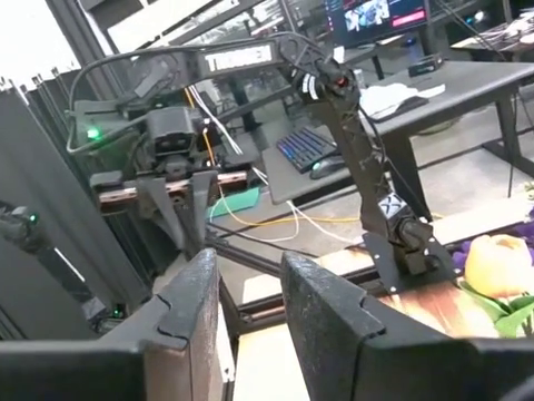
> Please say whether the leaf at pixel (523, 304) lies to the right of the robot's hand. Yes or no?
yes
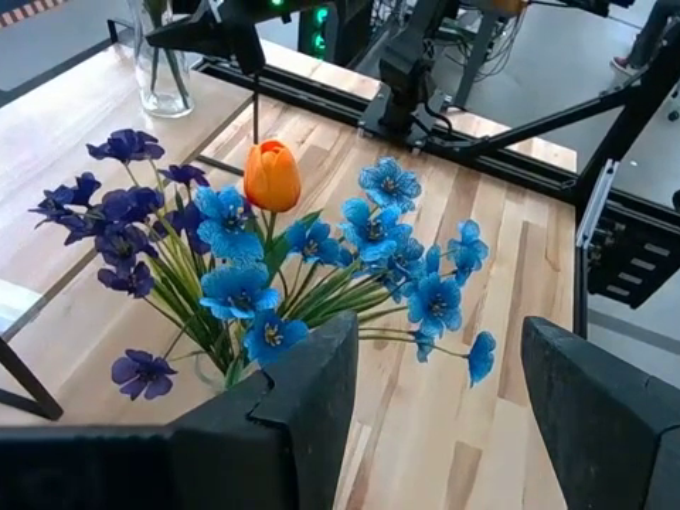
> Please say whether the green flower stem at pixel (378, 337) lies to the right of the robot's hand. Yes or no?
no
